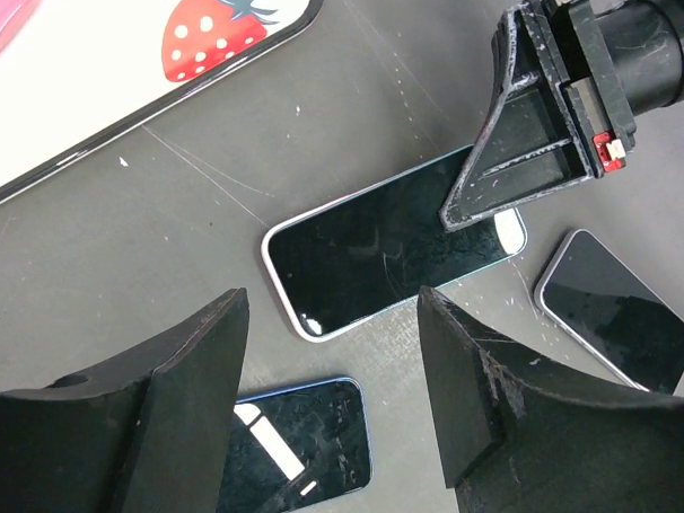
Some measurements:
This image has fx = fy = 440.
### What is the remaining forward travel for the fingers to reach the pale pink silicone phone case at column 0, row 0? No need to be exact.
7 inches

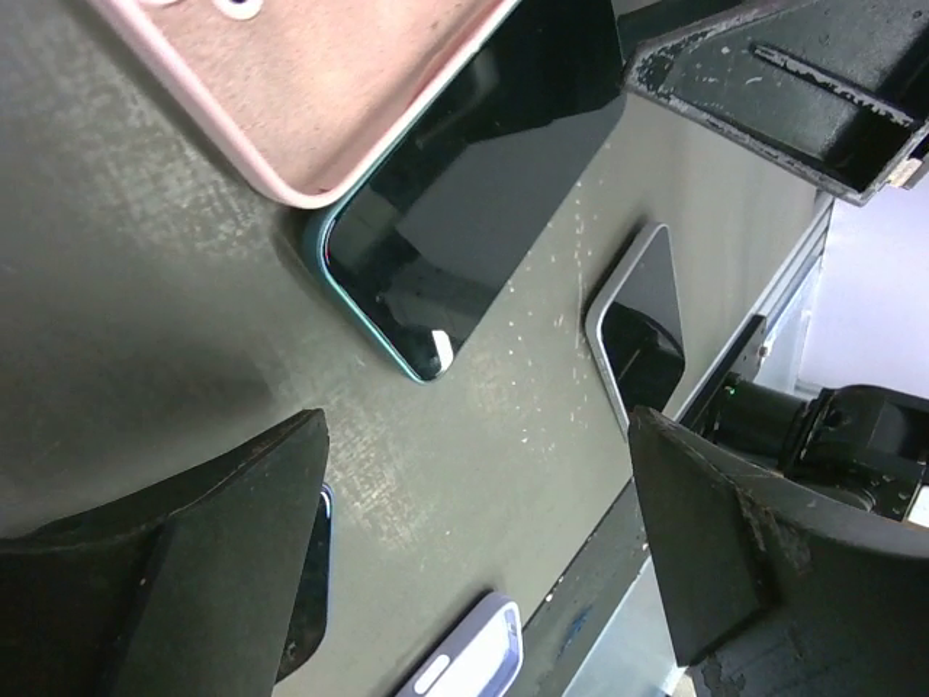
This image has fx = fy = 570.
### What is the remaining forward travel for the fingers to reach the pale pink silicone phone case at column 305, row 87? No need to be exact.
2 inches

